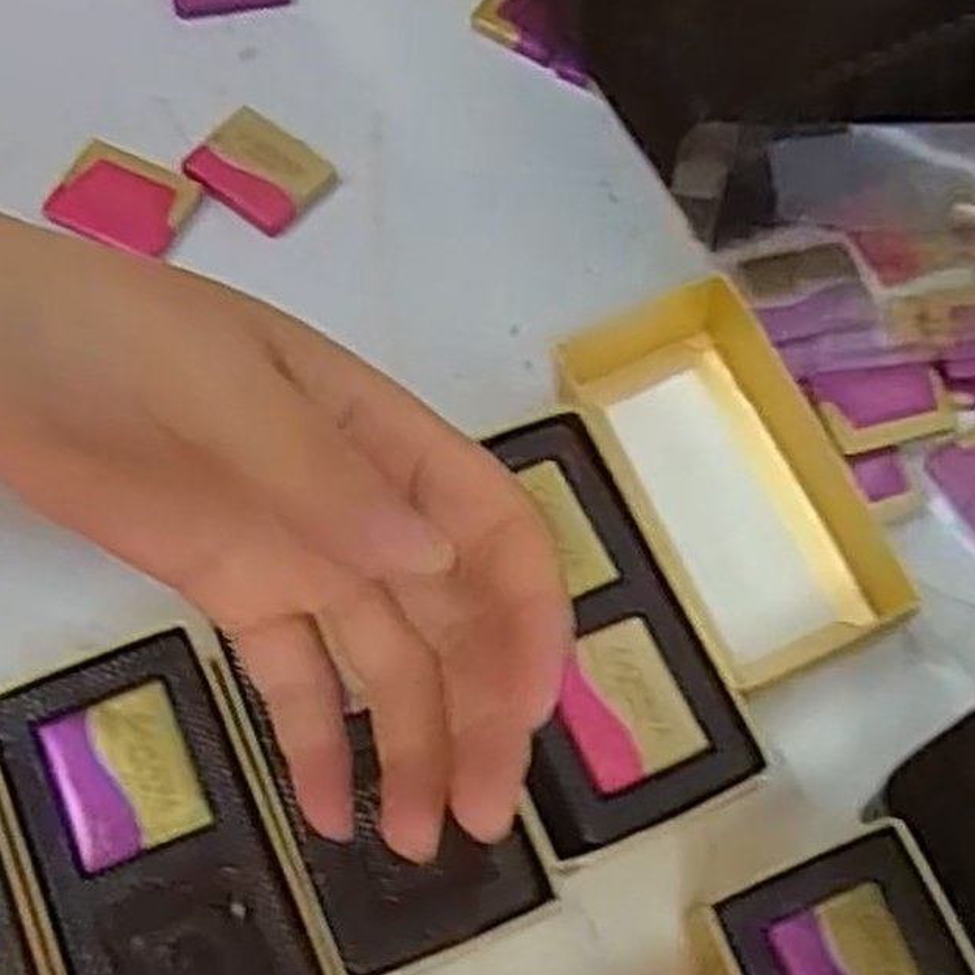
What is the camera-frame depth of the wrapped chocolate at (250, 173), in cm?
39.7
